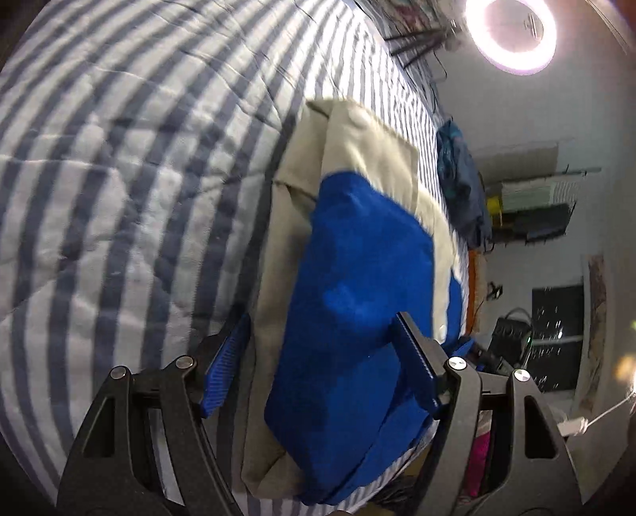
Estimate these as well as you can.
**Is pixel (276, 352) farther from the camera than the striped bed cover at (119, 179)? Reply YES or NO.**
YES

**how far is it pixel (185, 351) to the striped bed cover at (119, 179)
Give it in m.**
0.079m

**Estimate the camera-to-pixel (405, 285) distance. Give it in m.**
0.136m

